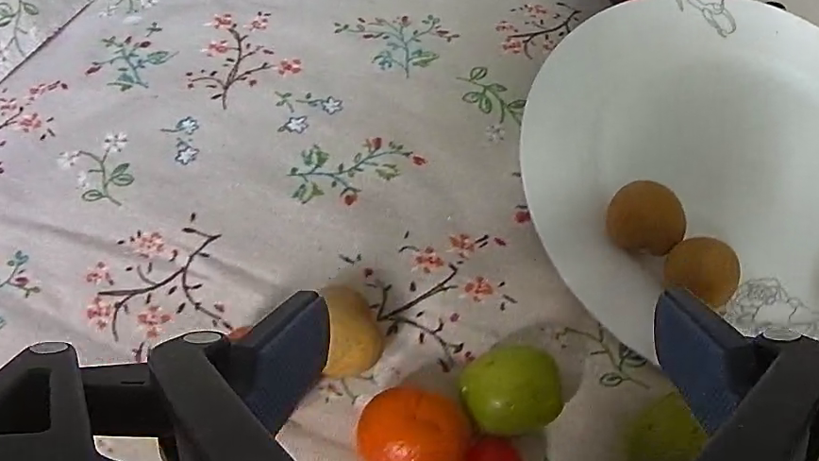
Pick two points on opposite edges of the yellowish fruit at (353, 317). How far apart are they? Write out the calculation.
Actual span: about 2.9 cm
Edges: (353, 285), (354, 377)
Span in the image = sqrt((354 - 353)^2 + (377 - 285)^2) = 92 px
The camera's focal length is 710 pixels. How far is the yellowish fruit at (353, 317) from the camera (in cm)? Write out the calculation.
Depth = focal length * actual span / span in the image = 710 * 2.9 / 92 = 22.4 cm
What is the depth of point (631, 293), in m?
0.252
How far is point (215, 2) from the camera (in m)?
0.325
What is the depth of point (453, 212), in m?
0.271
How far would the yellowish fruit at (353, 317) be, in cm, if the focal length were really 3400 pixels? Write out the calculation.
Depth = focal length * actual span / span in the image = 3400 * 2.9 / 92 = 107.2 cm
